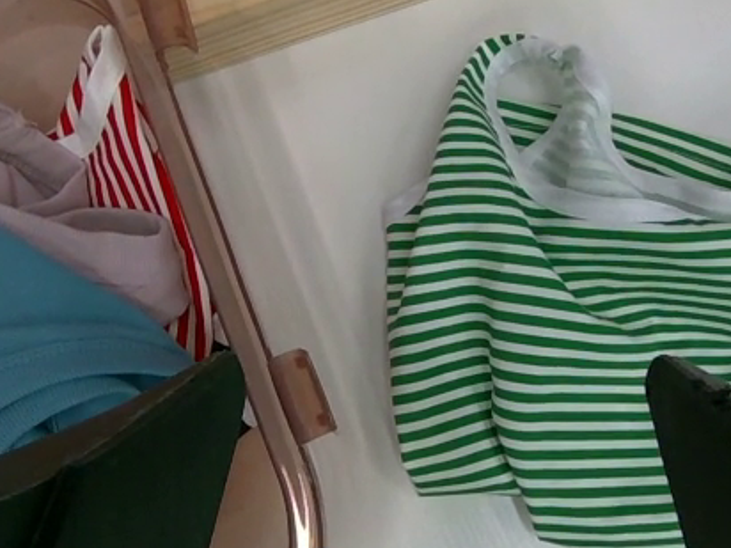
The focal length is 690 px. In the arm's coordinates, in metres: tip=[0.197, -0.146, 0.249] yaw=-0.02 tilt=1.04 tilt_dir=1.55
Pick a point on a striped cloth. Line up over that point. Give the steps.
Striped cloth: at (577, 242)
Where the gripper would land: (453, 392)
Error right in the image ≈ 0.061 m
Error up in the image ≈ 0.076 m
Image right, in the arm's axes = (cos(yaw), sin(yaw)) = (cos(-0.02), sin(-0.02)) = (1.000, -0.020)
Image up, in the arm's axes = (-sin(yaw), cos(yaw)) = (0.020, 1.000)
Move = error right · image right + error up · image up = 0.061 · (1.000, -0.020) + 0.076 · (0.020, 1.000) = (0.063, 0.075) m
Goal = tip + move = (0.197, -0.146) + (0.063, 0.075) = (0.260, -0.071) m
Length of the move = √(0.063² + 0.075²) = 0.098 m
Lined up before moving (within 0.02 m)? 0.098 ≥ 0.02, so no
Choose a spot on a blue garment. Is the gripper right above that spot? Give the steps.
Blue garment: at (15, 348)
Where the gripper would land: (453, 392)
Error right in the image ≈ -0.180 m
Error up in the image ≈ 0.013 m
Image right, in the arm's axes = (cos(yaw), sin(yaw)) = (cos(-0.02), sin(-0.02)) = (1.000, -0.020)
Image up, in the arm's axes = (-sin(yaw), cos(yaw)) = (0.020, 1.000)
Move = error right · image right + error up · image up = -0.180 · (1.000, -0.020) + 0.013 · (0.020, 1.000) = (-0.180, 0.017) m
Goal = tip + move = (0.197, -0.146) + (-0.180, 0.017) = (0.017, -0.129) m
Length of the move = √((-0.180)² + 0.017²) = 0.181 m
Lined up (within 0.02 m)? 0.181 ≥ 0.02, so no
